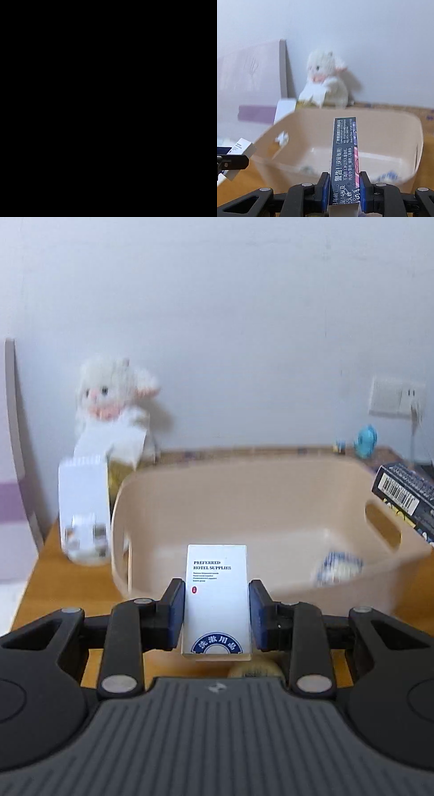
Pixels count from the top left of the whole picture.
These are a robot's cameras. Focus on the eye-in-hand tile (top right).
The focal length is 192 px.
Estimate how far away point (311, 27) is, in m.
0.64
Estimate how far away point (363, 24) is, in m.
0.57
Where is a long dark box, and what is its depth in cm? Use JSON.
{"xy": [344, 158], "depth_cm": 14.4}
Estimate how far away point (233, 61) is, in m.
0.81
